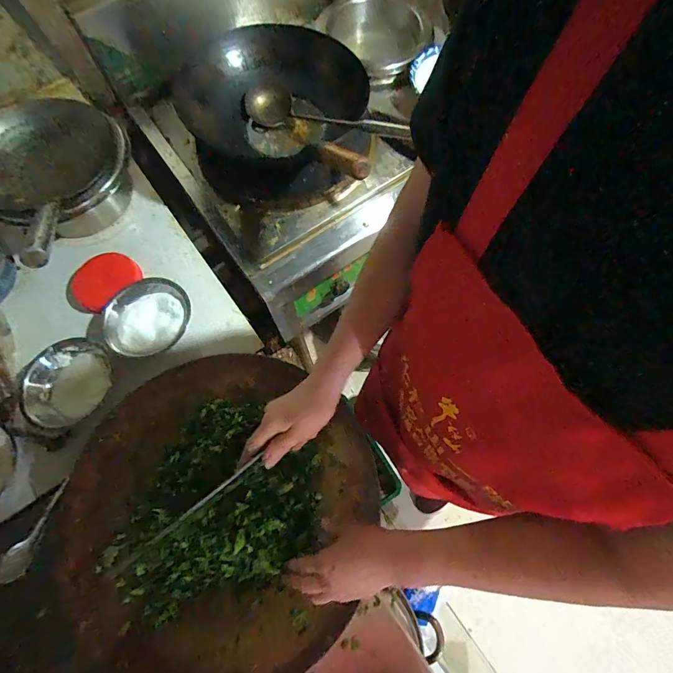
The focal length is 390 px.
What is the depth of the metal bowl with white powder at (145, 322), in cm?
74.0
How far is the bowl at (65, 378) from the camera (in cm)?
69.4
